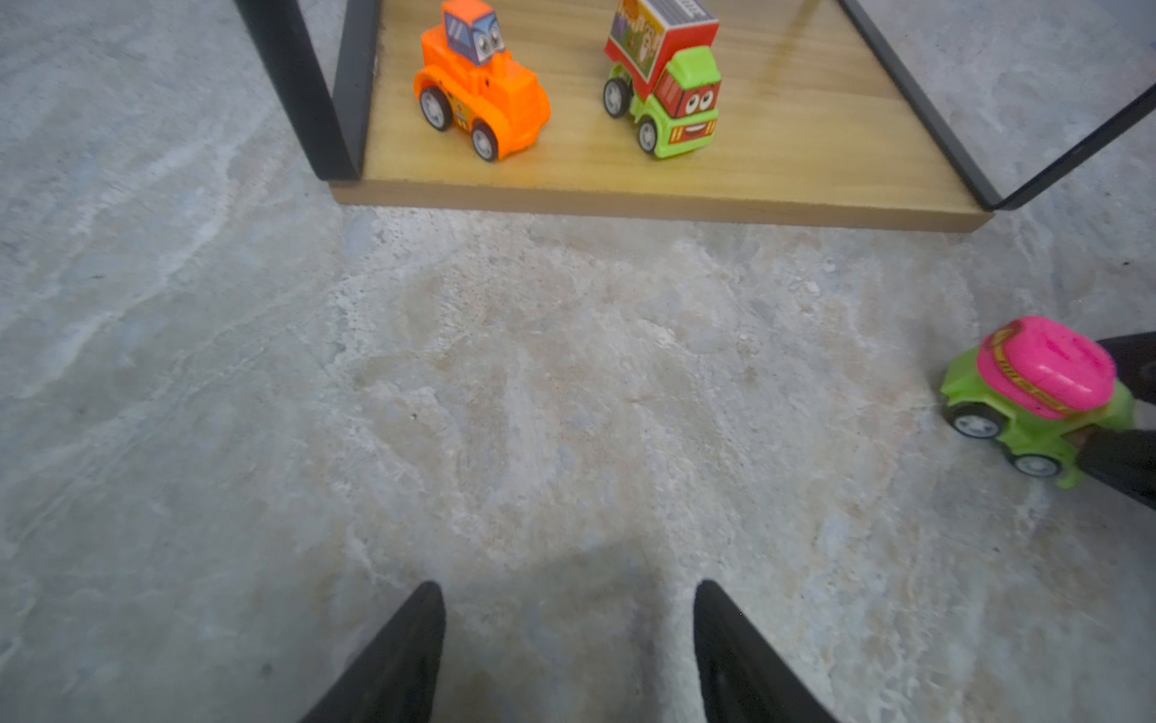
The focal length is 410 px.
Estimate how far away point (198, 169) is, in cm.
14.2
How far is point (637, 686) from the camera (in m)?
0.10
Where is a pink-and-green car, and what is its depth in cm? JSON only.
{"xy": [1033, 387], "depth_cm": 12.5}
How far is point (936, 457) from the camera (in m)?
0.14
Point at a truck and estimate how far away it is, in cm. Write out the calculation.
Position in the image: (664, 81)
Edge pixels: (609, 79), (720, 79)
Size in pixels = 720 - 609 = 111 px
True size ≈ 4.4 cm
Depth = focal length * true size / size in pixels = 410 * 4.4 / 111 = 16.3 cm
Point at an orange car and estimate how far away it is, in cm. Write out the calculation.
Position in the image: (475, 88)
Edge pixels: (424, 114), (512, 57)
Size in pixels = sqrt((512 - 424)^2 + (114 - 57)^2) = 105 px
True size ≈ 3.7 cm
Depth = focal length * true size / size in pixels = 410 * 3.7 / 105 = 14.4 cm
